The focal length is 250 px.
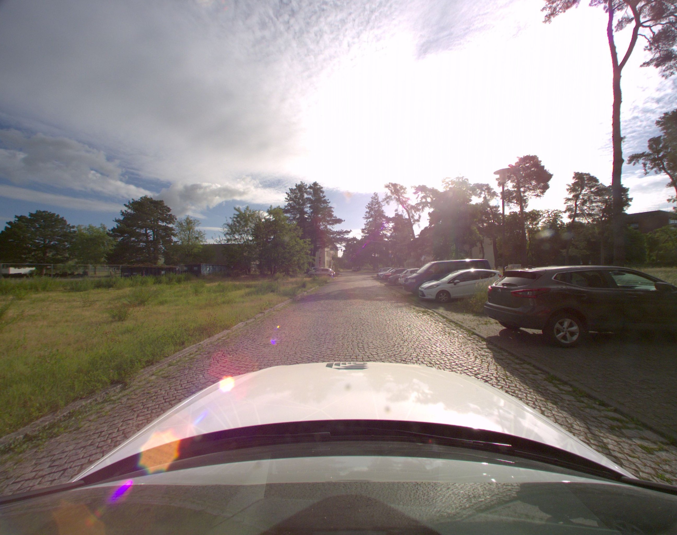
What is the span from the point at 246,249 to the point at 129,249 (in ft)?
134

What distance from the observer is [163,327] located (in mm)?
6230

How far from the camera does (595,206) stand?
2049 inches

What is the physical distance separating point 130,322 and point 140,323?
534 mm

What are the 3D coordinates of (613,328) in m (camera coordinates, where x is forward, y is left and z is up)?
(4.97, -5.30, -1.20)

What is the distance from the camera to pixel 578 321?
16.3ft

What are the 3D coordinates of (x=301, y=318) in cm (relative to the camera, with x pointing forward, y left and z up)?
(781, 130, -159)

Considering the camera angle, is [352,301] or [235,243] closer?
[352,301]

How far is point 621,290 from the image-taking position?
499 centimetres

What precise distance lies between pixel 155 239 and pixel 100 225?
17712 millimetres

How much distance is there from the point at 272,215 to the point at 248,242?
259 inches

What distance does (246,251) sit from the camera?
1295 inches

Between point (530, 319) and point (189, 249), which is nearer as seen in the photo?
point (530, 319)

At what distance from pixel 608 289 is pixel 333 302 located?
8.47 metres

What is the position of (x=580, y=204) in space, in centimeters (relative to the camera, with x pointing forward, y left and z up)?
(5515, -5166, 1320)

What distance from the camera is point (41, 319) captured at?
299 inches

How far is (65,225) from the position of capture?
6819 cm

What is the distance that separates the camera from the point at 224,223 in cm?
3619

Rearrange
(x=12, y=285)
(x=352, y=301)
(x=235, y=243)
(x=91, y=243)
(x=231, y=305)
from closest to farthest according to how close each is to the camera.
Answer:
1. (x=231, y=305)
2. (x=352, y=301)
3. (x=12, y=285)
4. (x=235, y=243)
5. (x=91, y=243)

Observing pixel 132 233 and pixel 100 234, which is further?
pixel 100 234

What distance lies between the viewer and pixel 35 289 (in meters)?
14.0

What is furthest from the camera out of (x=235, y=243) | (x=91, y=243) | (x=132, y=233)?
(x=91, y=243)

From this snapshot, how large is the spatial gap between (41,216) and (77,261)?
16.2 meters
